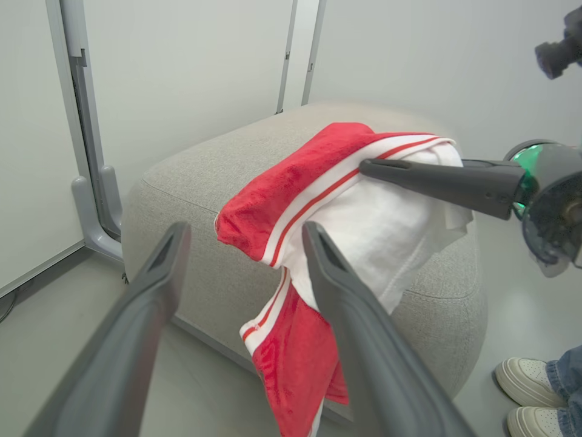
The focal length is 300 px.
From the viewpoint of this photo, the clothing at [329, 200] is 199 mm away.
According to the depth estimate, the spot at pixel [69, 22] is 485 mm from the camera.
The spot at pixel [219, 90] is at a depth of 1009 mm.
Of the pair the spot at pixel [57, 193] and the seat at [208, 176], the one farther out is the spot at pixel [57, 193].
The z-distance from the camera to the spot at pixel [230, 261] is 396 mm.
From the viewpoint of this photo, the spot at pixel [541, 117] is 1131 mm away.
